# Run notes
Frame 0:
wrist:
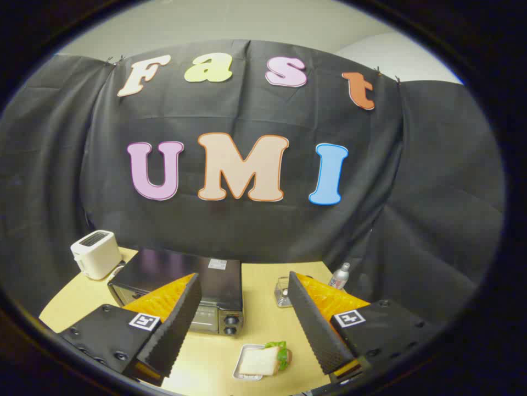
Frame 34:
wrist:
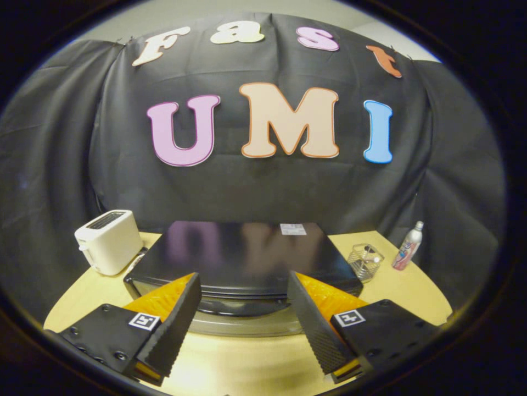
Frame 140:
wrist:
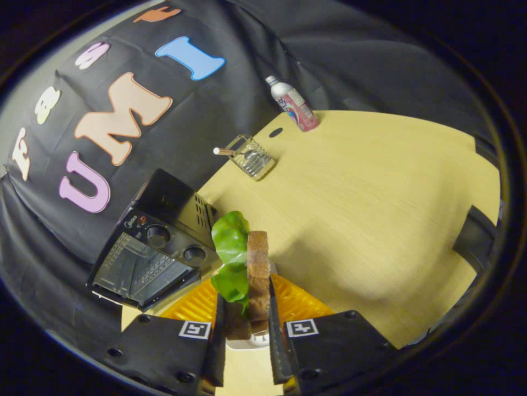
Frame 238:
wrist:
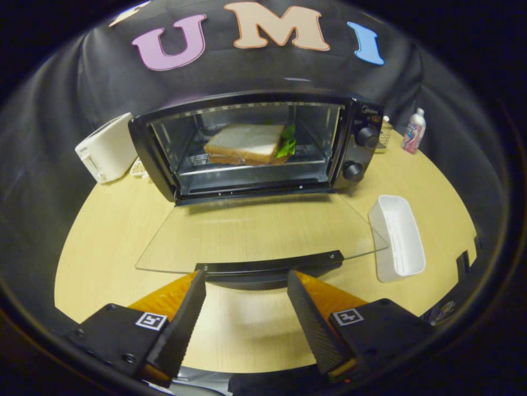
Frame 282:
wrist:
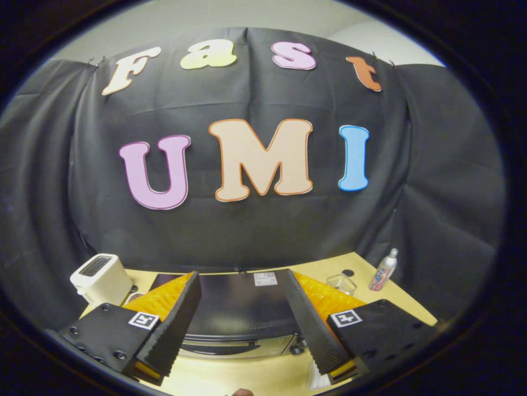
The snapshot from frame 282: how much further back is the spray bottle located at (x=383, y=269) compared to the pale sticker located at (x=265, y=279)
3.2 inches
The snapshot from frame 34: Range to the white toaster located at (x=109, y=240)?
13.6 inches
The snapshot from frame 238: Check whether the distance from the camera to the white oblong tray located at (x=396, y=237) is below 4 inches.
No
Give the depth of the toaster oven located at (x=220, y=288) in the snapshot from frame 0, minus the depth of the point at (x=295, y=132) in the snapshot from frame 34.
-8.0 inches
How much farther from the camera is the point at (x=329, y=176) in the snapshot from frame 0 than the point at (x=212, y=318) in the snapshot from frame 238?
22.9 inches
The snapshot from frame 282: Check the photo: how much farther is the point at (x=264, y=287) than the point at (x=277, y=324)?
4.2 inches
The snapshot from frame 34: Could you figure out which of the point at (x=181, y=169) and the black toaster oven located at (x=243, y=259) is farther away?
The point at (x=181, y=169)
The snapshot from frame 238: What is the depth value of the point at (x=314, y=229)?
10.6 inches
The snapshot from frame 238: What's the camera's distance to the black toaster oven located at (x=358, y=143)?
8.6 inches
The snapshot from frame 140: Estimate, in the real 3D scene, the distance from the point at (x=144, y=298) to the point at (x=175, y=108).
27.6 inches
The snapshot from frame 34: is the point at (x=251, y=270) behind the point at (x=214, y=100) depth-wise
No
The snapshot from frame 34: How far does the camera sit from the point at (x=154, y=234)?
26.9 inches
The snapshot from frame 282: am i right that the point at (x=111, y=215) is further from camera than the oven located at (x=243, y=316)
Yes
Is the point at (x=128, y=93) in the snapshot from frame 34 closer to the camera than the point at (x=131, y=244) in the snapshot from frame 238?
No
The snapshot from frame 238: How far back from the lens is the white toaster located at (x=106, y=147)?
12.3 inches
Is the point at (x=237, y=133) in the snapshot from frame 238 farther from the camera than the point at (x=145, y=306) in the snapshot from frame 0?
Yes
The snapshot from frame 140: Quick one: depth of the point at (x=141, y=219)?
7.9 inches
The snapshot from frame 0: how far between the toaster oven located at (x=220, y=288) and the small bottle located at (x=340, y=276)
15.6 inches
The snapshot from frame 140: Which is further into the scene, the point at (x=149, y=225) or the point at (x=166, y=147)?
The point at (x=166, y=147)
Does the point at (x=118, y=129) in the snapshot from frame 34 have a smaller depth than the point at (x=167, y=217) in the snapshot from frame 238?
No
